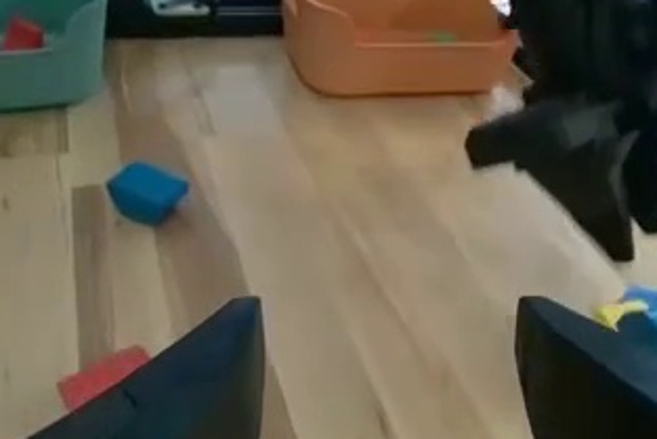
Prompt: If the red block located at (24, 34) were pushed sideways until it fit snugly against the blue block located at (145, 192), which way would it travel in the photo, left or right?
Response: right

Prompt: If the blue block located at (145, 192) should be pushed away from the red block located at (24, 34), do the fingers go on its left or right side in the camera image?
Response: left

